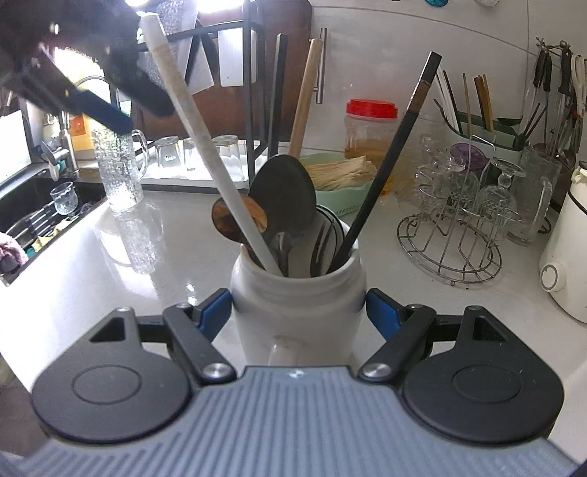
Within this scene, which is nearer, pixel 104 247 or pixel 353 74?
pixel 104 247

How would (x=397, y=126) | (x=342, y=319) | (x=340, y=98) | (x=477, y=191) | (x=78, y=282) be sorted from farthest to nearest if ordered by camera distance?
1. (x=340, y=98)
2. (x=397, y=126)
3. (x=477, y=191)
4. (x=78, y=282)
5. (x=342, y=319)

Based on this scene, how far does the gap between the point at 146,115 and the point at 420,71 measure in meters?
0.583

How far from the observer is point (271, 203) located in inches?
4.76

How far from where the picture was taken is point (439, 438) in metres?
0.032

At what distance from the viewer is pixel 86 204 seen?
556 mm

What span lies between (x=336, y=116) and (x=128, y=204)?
45.2cm

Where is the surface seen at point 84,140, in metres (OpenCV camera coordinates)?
(-0.721, -0.287, 0.671)

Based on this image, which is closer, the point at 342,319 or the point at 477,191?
the point at 342,319

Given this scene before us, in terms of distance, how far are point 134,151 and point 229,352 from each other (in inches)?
16.44

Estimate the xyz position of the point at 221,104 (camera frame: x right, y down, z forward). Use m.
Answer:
(-0.151, -0.241, 0.485)

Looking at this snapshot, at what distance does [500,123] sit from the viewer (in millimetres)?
401

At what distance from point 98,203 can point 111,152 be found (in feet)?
0.492

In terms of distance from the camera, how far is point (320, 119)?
0.533 metres

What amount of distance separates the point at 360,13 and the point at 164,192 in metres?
0.530

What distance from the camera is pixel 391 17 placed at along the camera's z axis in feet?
1.270

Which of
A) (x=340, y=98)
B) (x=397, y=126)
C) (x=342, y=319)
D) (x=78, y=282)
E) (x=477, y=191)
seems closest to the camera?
(x=342, y=319)

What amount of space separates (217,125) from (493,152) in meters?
0.524

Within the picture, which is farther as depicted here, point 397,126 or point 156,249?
point 397,126

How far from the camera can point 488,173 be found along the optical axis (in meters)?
0.327

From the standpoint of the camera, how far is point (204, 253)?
34.6cm

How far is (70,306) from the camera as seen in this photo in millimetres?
242

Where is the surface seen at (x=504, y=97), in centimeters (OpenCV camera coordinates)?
(44.0, -27.3, 40.4)
